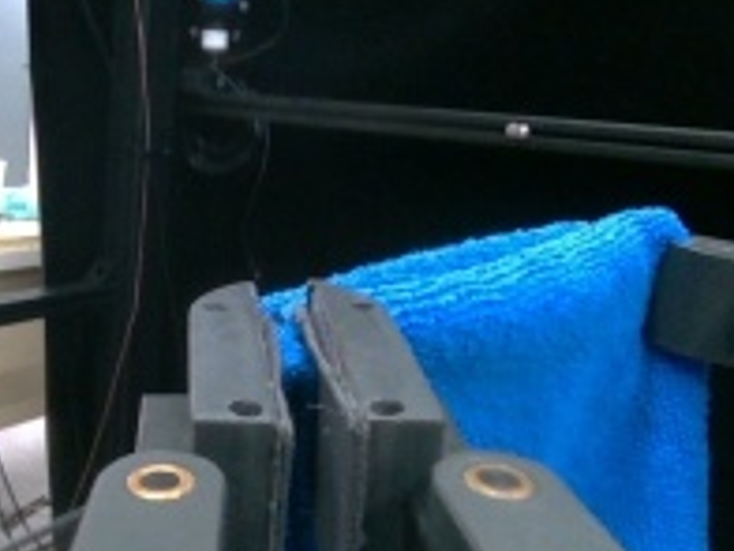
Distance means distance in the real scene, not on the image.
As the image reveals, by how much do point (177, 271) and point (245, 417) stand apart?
1.371 m

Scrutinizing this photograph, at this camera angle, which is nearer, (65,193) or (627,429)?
(627,429)

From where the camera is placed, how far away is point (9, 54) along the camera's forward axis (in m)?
4.584

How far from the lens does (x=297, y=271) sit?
1.397m

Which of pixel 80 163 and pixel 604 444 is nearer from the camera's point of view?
pixel 604 444

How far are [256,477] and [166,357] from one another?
1.411 metres

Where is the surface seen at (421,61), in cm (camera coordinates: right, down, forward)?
(7.0, -30.1, 120.0)

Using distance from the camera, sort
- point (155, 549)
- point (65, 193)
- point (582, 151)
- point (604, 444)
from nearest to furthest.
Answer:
point (155, 549), point (604, 444), point (582, 151), point (65, 193)

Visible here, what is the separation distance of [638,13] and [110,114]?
767 millimetres

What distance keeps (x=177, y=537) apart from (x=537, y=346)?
0.104 metres

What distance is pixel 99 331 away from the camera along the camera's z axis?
1381 mm

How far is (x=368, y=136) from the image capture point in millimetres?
1272

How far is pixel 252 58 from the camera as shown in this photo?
1.343 m

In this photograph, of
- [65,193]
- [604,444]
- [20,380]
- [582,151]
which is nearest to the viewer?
[604,444]

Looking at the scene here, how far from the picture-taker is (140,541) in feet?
0.193

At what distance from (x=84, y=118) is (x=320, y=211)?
1.367ft

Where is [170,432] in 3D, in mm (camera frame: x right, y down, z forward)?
(-21, 17, 83)

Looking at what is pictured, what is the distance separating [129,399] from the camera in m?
1.377

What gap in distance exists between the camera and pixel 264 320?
10.0cm

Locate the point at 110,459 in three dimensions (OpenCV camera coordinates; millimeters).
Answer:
(-455, 328, 1381)

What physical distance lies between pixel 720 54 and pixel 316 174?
0.575 m

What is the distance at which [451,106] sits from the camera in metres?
1.189

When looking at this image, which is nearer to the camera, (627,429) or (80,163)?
(627,429)
